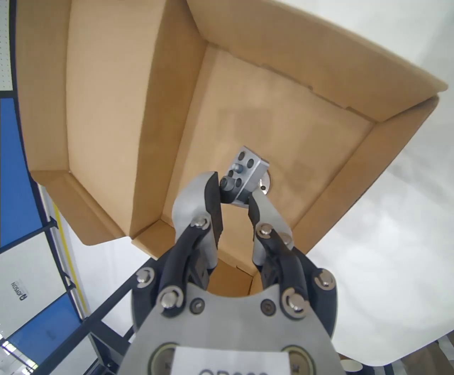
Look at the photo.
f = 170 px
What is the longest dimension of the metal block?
4.1 centimeters.
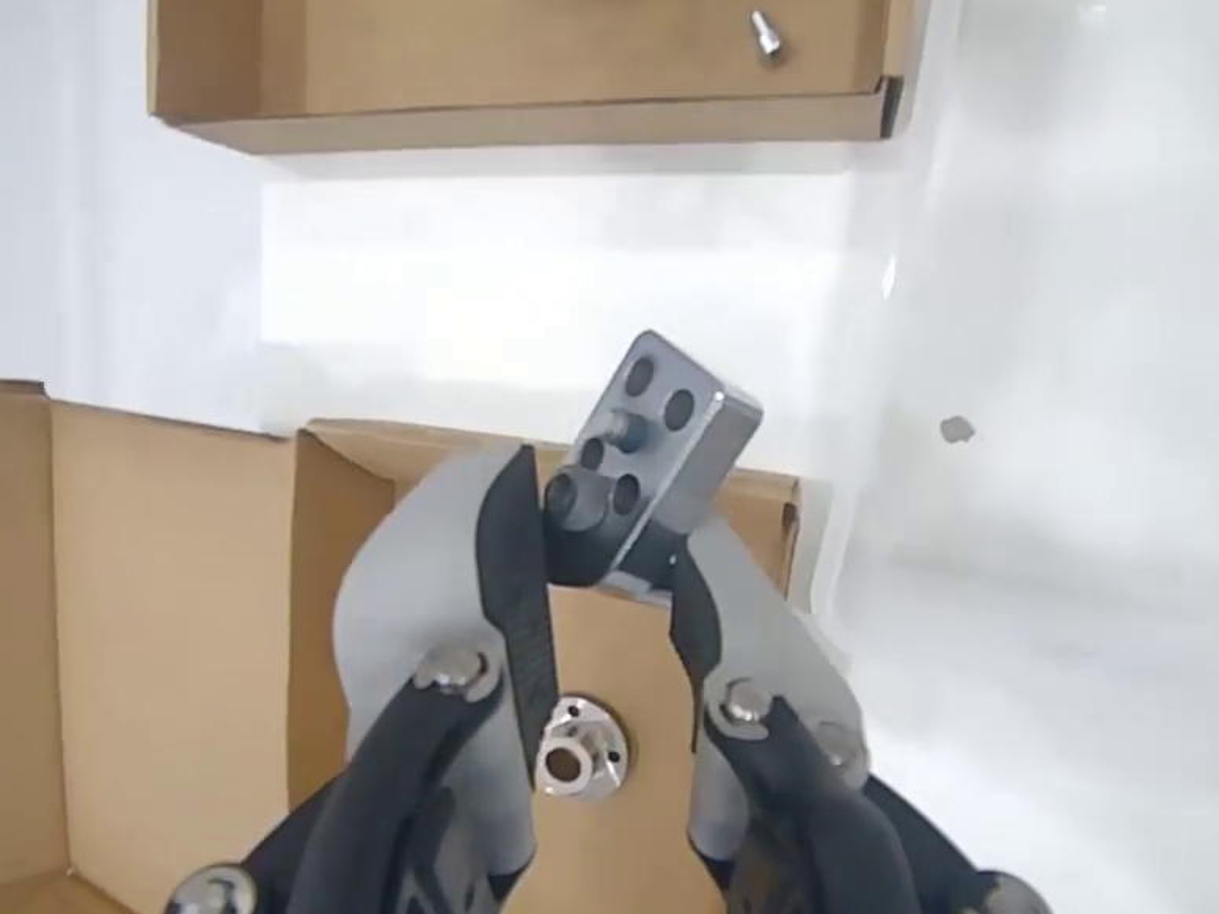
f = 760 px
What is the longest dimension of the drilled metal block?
4.2 centimeters.
